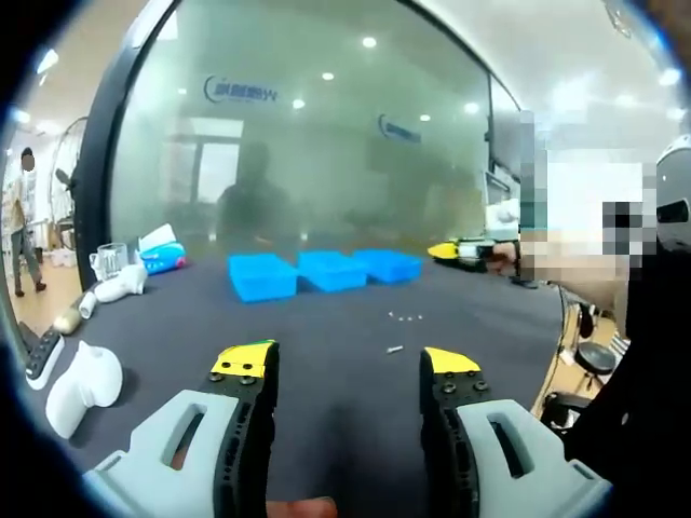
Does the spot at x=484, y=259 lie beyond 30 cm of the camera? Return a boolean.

true

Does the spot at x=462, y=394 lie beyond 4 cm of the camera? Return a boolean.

true

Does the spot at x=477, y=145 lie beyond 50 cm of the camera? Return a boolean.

true

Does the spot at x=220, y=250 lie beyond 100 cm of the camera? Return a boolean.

false

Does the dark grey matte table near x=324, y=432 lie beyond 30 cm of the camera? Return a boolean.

false

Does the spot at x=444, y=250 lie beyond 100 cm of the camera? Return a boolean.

false

